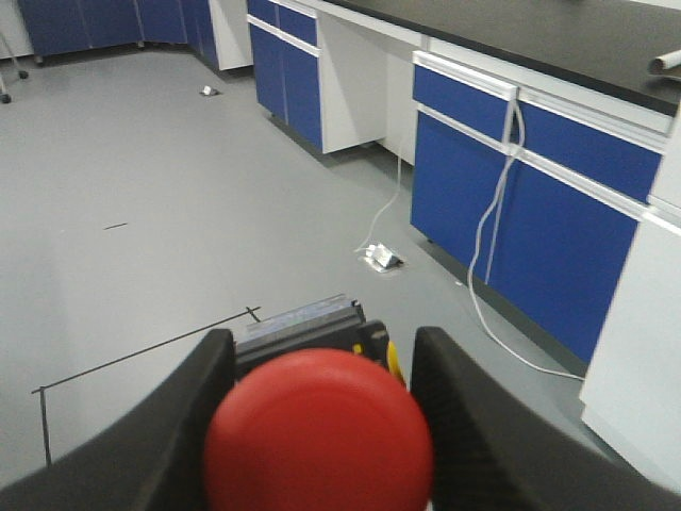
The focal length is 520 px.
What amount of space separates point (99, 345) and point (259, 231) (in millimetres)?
680

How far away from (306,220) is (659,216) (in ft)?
4.223

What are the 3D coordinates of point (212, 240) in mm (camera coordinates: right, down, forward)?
(-428, 31, 1926)

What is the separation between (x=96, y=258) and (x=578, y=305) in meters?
1.539

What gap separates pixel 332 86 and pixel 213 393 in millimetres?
2204

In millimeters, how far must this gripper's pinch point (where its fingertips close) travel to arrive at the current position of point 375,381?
36

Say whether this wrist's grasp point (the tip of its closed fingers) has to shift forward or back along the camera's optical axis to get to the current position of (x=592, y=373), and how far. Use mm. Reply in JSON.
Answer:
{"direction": "forward", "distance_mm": 972}

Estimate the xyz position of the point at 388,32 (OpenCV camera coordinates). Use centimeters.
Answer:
(18.1, -60.3, 159.8)

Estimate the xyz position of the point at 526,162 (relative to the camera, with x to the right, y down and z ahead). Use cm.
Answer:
(46.8, -16.5, 125.5)

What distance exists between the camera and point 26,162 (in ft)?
8.324

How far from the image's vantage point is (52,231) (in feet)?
6.654

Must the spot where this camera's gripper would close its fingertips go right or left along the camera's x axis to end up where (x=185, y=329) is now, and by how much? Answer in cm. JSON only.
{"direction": "left", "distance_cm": 41.9}

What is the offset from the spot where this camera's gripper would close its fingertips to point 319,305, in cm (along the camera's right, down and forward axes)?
(-0.5, 0.5, 12.8)

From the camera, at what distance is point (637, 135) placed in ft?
3.200

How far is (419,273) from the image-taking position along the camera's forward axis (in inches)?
66.72

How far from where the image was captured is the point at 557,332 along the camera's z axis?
4.391 feet

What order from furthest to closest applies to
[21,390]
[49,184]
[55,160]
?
[55,160], [49,184], [21,390]

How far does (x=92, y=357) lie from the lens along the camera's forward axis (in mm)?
1475

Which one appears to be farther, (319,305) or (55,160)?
(55,160)

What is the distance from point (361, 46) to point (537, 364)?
143.4 cm

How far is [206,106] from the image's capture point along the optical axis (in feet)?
10.008

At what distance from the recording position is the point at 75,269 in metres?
1.816

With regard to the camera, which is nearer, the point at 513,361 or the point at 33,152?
the point at 513,361

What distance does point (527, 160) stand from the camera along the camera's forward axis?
1.252 metres

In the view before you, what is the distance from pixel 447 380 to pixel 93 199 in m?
2.355

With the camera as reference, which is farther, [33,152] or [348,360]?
[33,152]

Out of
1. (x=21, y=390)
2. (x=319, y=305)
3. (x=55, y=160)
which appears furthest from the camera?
(x=55, y=160)
